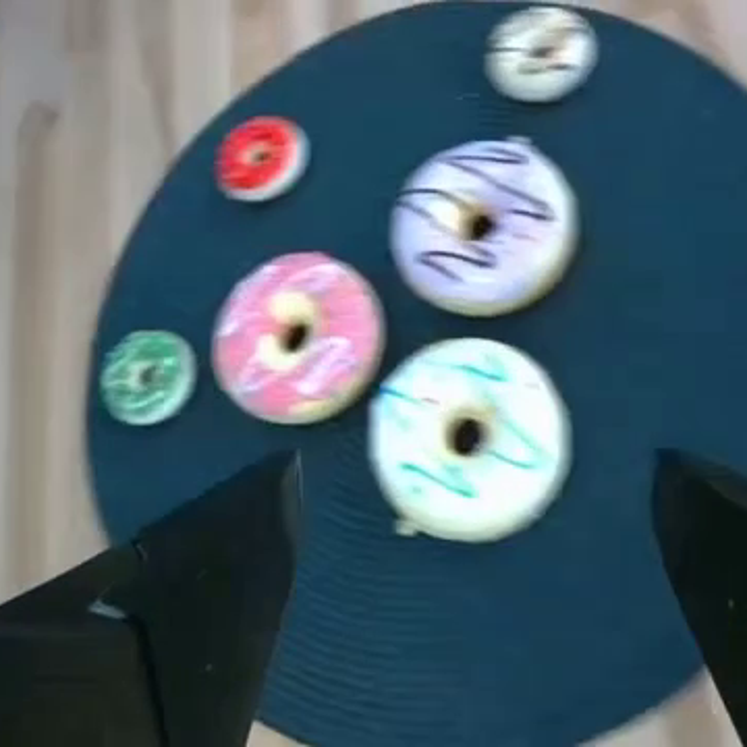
Prompt: in this photo, which way does the white donut at (467, 488) have to slide to end up at the pink frosted donut at (297, 333): right or left?
Response: left

Prompt: Is the white-frosted donut at (486, 206) under 0.04 m wide? Write 1 for yes and 0 for no.
Response: 0

Prompt: To get to the pink frosted donut at (297, 333), must the white-frosted donut at (486, 206) move right or left in the picture?
Response: left

Prompt: Is the width of the white donut at (467, 488) shorter than 0.1 m? Write 1 for yes and 0 for no.
Response: 1

